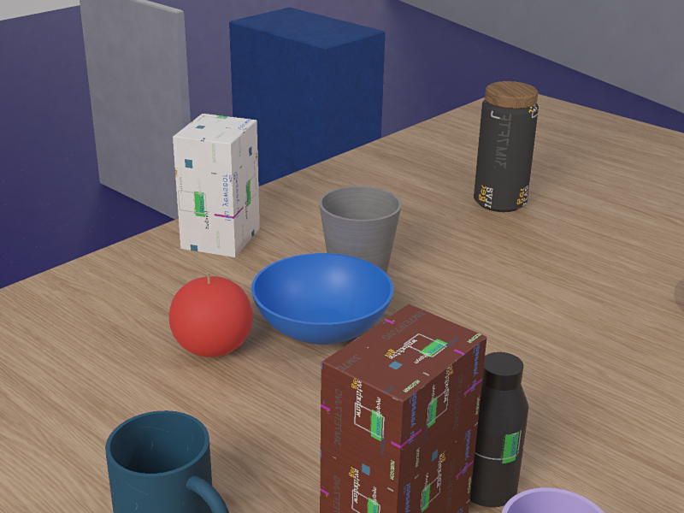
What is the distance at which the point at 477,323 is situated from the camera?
0.949m

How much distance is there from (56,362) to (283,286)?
23.2cm

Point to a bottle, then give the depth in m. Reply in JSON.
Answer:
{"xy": [499, 431], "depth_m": 0.686}

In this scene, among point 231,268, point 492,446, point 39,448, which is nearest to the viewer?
point 492,446

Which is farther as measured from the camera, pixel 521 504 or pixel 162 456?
pixel 162 456

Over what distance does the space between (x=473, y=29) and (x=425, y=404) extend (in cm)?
488.4

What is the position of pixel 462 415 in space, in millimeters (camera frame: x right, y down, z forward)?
(82, 108, 647)

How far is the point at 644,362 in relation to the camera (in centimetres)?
89.3

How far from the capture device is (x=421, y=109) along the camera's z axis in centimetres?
408.0

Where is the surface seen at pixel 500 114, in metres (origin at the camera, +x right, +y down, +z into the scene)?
(0.186, -0.166, 1.116)

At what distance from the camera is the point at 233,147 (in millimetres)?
1008

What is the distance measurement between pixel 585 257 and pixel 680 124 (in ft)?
10.348

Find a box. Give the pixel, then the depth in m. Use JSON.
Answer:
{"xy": [217, 184], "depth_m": 1.024}

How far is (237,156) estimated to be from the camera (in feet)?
3.350

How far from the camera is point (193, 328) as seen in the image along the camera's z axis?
2.788 feet

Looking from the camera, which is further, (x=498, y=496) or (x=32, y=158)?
(x=32, y=158)

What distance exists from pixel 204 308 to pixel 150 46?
216.9 centimetres

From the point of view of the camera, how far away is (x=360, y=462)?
24.36 inches

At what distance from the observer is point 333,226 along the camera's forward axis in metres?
0.970
